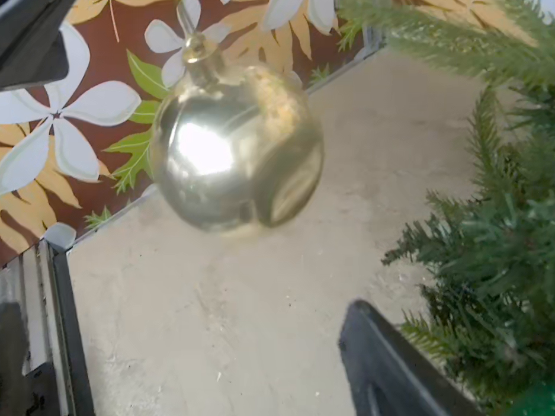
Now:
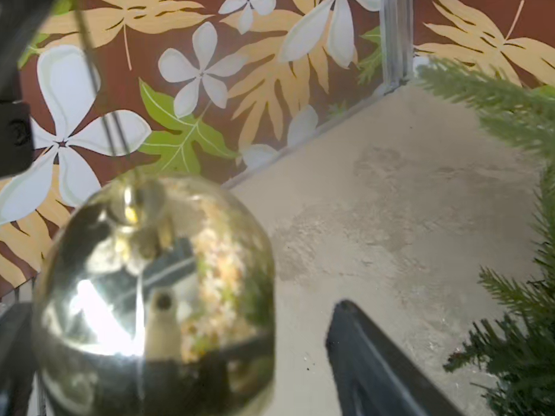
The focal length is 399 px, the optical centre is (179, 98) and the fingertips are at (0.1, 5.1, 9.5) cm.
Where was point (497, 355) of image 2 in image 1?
[424, 248]
